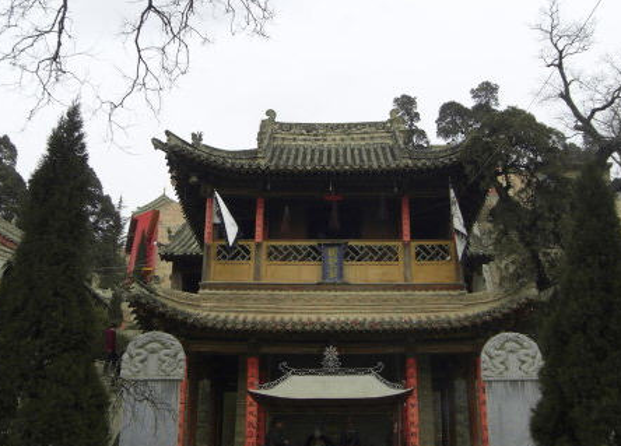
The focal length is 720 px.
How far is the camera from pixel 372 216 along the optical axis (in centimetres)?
1552

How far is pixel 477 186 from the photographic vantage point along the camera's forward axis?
52.1 feet

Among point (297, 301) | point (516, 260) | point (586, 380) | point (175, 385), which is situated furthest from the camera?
point (516, 260)

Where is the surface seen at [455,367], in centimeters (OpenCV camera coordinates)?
(309, 307, 1543)

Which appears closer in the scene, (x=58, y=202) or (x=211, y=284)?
(x=58, y=202)

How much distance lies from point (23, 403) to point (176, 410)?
15.1ft

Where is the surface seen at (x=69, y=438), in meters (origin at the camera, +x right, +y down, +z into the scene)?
(-2.04, 1.82, 6.20)

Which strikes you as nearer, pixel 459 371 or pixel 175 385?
pixel 175 385

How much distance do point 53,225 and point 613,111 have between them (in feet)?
57.1

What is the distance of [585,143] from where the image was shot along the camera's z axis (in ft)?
72.1

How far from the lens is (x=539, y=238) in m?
16.7

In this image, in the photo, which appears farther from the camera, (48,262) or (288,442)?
(288,442)

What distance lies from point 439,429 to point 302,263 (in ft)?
15.3

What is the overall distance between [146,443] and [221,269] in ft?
14.8

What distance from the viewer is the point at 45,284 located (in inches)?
263

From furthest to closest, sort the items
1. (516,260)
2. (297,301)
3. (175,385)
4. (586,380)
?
(516,260) > (297,301) > (175,385) > (586,380)

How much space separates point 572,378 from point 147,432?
6521mm

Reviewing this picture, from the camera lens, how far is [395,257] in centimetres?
1450

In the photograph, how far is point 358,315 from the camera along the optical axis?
44.6ft

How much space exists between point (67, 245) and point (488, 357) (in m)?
6.79

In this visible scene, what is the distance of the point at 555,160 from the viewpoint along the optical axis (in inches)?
642

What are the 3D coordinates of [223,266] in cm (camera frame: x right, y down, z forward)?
(-174, 86, 1447)

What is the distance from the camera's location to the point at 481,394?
42.2 ft
